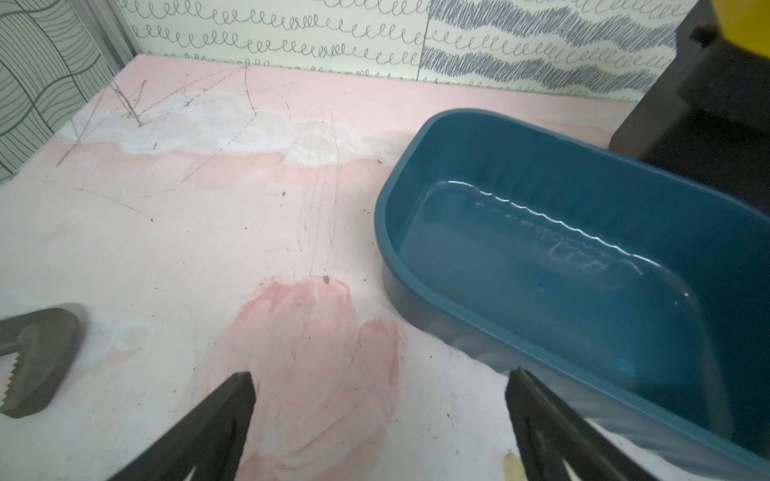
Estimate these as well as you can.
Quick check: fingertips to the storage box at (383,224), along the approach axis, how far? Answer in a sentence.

Along where the gripper points, the separation between its tips and the storage box at (383,224) is 60 millimetres.

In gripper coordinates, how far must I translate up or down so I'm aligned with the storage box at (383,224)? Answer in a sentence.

The up/down move of the end effector in its own frame that lines it up with the storage box at (383,224) is 31 millimetres up.

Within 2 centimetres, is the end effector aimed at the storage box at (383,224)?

no

